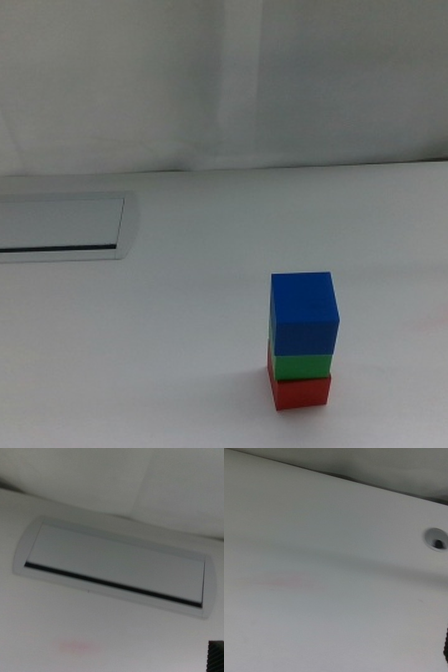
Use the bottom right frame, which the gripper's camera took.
Is the spot at (284, 545) at a shallower depth than the spot at (312, 661)? Write 1 for yes and 0 for no. 0
Which of the spot at (428, 529) and the spot at (243, 534) is at the front, depth-wise? the spot at (243, 534)
Which of the spot at (224, 661) and the spot at (229, 512) is the camera farther from? the spot at (229, 512)
From the viewpoint of this shot, is the spot at (300, 506) under 20cm away? Write 1 for yes and 0 for no. 0
